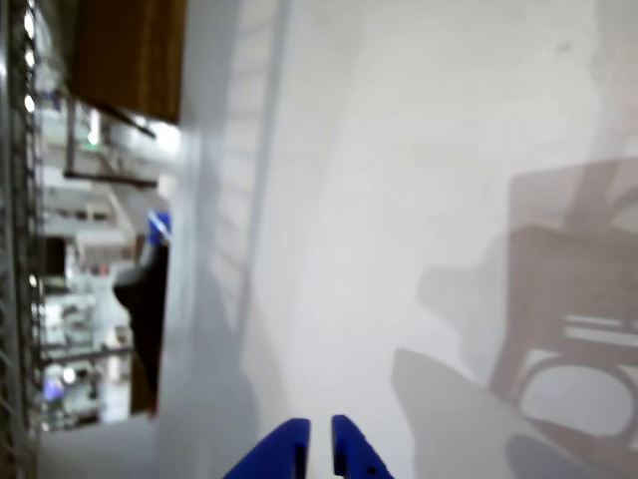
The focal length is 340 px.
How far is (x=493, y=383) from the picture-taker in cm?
12.2

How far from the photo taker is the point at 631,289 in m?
0.091

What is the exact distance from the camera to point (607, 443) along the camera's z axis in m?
0.095

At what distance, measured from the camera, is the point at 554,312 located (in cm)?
10.6

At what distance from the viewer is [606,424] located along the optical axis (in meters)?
0.095

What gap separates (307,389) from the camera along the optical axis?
225mm

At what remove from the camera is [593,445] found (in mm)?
98

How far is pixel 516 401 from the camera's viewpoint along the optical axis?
4.54 inches

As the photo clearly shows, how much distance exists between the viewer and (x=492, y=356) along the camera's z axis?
0.400ft
